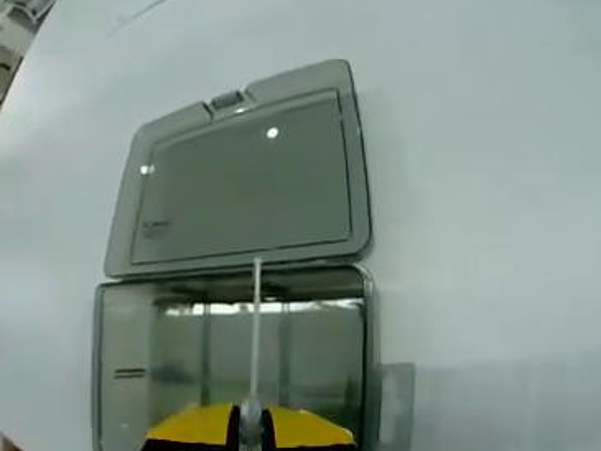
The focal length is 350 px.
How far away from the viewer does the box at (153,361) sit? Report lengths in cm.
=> 20.7
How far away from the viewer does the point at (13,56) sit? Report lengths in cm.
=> 272.2
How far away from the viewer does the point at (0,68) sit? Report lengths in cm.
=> 271.5
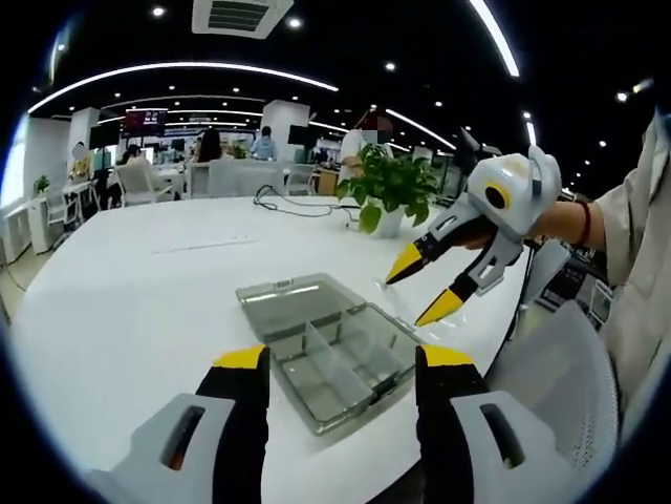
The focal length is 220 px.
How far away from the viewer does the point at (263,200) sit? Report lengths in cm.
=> 101.1
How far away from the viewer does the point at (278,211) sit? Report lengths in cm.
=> 85.9
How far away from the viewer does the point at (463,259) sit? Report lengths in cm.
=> 69.1
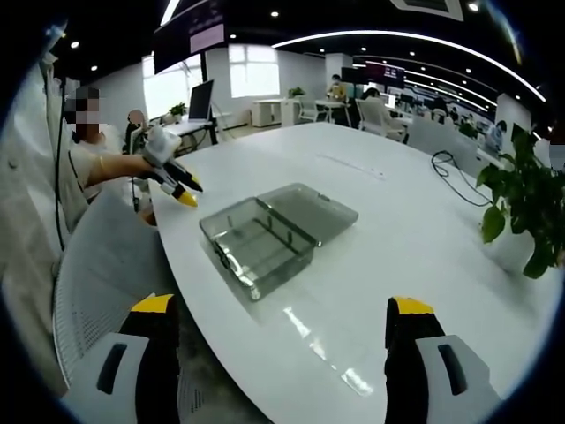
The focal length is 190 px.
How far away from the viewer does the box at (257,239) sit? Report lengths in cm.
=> 32.1
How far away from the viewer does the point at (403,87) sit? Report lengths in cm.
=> 173.7
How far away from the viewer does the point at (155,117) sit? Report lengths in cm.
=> 313.0
